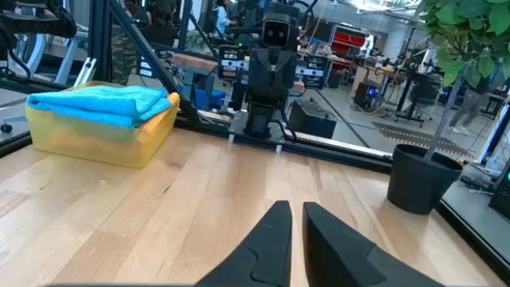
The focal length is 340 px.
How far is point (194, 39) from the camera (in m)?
2.41
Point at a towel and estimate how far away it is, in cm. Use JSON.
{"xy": [119, 107], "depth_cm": 48.2}
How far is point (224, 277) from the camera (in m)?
0.06
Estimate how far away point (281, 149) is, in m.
0.75
